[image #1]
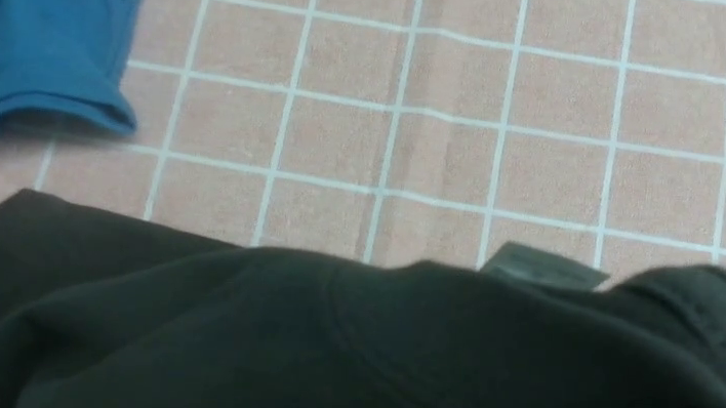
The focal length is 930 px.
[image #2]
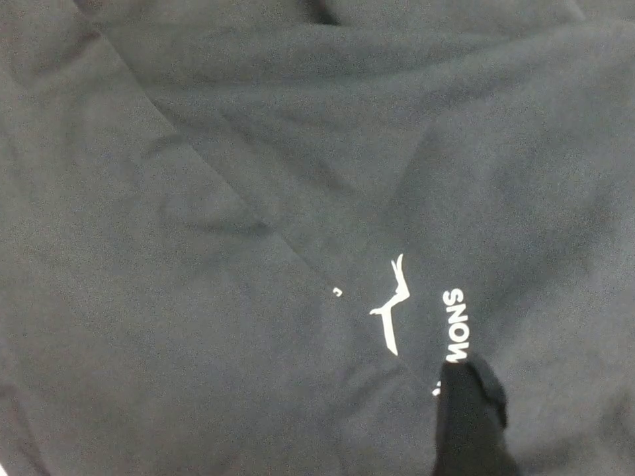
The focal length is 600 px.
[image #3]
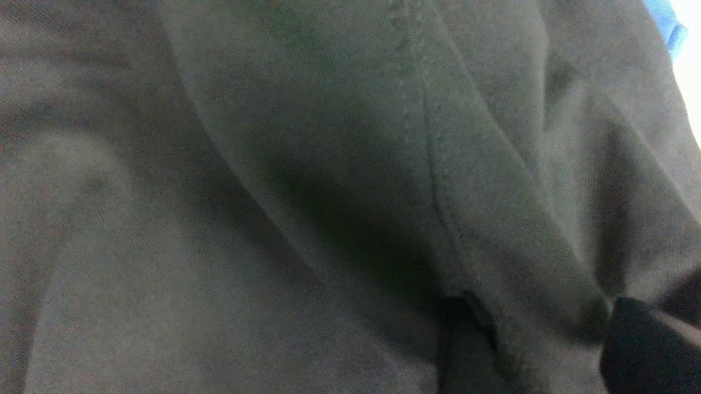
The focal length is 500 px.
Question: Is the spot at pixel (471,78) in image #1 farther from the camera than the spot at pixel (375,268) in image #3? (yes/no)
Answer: yes

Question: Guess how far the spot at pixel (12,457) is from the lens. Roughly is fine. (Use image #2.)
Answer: approximately 0.31 metres

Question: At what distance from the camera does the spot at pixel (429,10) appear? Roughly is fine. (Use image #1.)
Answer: approximately 0.44 metres

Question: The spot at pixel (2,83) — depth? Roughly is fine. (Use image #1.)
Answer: approximately 0.40 metres

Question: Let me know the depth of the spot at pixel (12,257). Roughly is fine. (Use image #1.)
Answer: approximately 0.40 metres

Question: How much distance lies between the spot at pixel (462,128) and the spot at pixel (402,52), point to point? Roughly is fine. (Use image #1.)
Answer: approximately 0.05 metres

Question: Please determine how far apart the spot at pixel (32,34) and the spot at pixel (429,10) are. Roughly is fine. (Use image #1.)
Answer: approximately 0.18 metres

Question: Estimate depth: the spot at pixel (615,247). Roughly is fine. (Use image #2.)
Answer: approximately 0.27 metres

